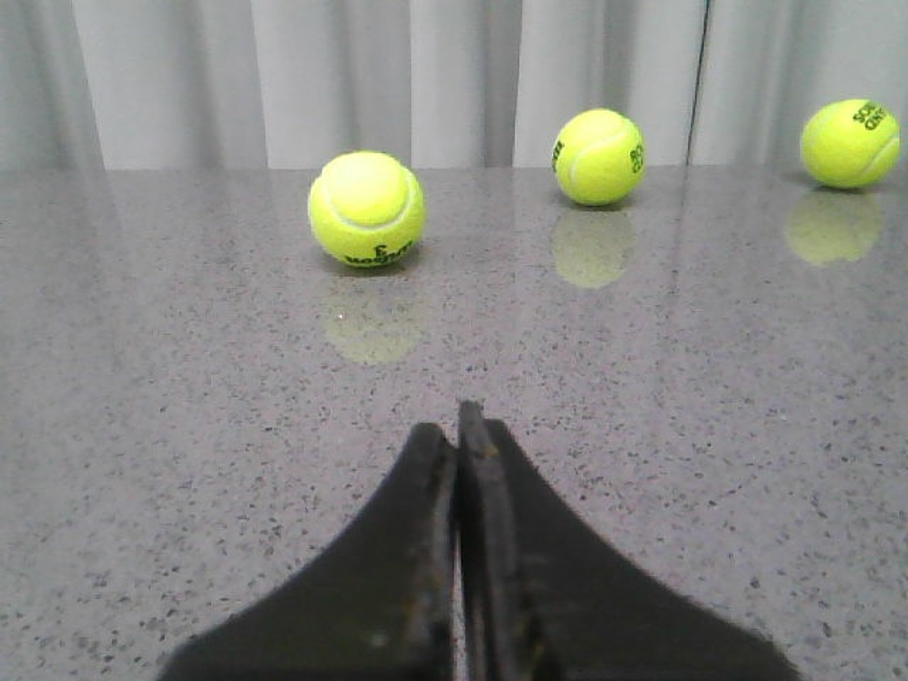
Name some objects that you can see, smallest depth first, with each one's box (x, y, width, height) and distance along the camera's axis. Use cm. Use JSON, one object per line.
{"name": "yellow tennis ball", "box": [308, 150, 118, 117], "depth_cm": 37.3}
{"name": "yellow tennis ball", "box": [552, 109, 94, 97], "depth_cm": 48.0}
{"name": "yellow tennis ball", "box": [802, 99, 97, 90], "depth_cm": 50.8}

